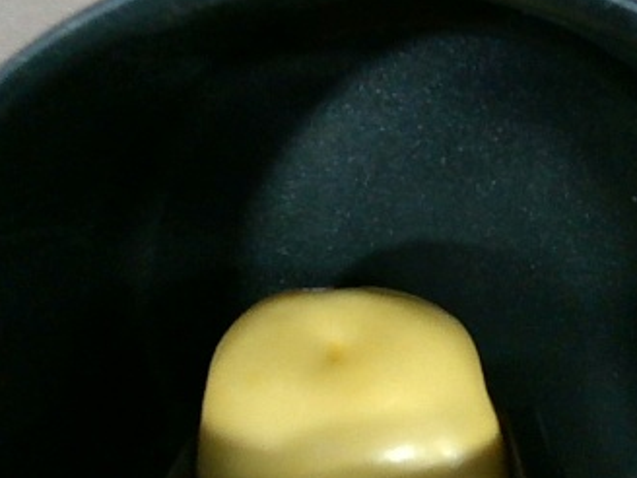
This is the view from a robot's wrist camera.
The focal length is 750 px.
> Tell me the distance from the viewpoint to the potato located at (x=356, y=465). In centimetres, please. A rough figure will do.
14
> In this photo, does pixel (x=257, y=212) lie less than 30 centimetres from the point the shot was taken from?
yes
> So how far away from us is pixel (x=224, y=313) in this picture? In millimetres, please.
200
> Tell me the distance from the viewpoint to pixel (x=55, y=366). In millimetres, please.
172
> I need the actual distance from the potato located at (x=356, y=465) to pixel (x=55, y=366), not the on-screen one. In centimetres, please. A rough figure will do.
7
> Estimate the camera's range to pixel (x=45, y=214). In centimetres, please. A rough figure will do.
15
